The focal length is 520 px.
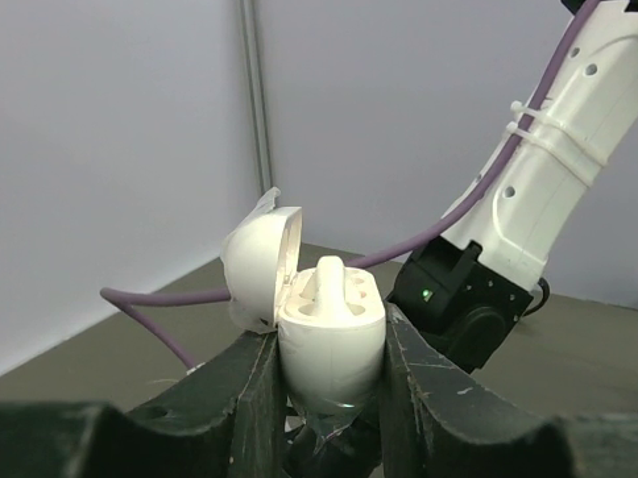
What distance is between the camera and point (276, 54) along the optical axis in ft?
3.23

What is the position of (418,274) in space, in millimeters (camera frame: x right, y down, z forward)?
(65, 24, 338)

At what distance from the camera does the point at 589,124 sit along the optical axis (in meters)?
0.30

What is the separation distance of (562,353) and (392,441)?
2.034 ft

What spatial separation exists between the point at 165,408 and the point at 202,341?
667 mm

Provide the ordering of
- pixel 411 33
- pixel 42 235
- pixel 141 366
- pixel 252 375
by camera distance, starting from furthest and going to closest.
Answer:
pixel 411 33 > pixel 42 235 > pixel 141 366 > pixel 252 375

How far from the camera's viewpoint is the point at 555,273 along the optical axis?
833 mm

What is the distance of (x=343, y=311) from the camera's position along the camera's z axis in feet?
0.35

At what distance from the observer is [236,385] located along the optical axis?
88 mm

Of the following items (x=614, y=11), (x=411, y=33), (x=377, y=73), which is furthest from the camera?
(x=377, y=73)

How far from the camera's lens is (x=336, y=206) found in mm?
1028

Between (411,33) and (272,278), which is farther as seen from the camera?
(411,33)

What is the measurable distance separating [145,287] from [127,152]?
0.762 ft

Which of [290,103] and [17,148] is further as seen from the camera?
[290,103]

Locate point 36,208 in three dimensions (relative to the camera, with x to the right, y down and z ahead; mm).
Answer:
(-389, -42, 713)

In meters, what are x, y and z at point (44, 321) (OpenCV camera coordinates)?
(-0.398, 0.120, 0.747)

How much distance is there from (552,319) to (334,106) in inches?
20.75

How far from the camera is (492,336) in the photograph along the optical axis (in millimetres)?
314

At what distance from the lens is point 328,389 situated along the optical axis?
107 mm

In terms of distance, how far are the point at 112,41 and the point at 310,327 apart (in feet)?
2.60

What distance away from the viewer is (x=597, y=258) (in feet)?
2.58

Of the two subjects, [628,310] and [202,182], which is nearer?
[628,310]

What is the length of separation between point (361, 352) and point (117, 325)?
743 mm
